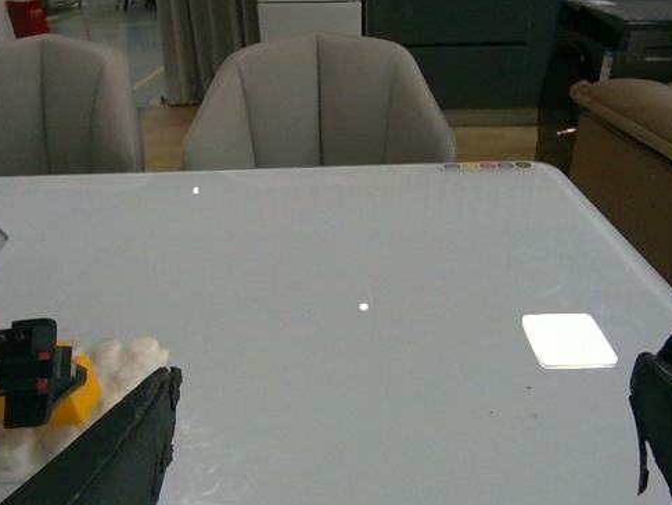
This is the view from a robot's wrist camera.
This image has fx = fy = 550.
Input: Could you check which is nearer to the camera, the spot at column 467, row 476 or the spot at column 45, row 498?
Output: the spot at column 45, row 498
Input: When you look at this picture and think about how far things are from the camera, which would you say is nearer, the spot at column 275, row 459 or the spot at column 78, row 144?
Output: the spot at column 275, row 459
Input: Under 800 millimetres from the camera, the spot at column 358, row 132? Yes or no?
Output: no
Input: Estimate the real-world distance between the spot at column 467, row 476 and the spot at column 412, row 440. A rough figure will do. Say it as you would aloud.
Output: forty-eight millimetres
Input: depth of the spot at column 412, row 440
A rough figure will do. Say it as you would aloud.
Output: four hundred sixteen millimetres
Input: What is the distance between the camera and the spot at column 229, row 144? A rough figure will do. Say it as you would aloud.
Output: nine hundred thirty-one millimetres
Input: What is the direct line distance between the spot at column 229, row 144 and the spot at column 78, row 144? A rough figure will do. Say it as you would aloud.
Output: three hundred nine millimetres
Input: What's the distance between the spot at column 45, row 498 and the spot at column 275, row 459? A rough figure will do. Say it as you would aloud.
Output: three hundred fifty-six millimetres
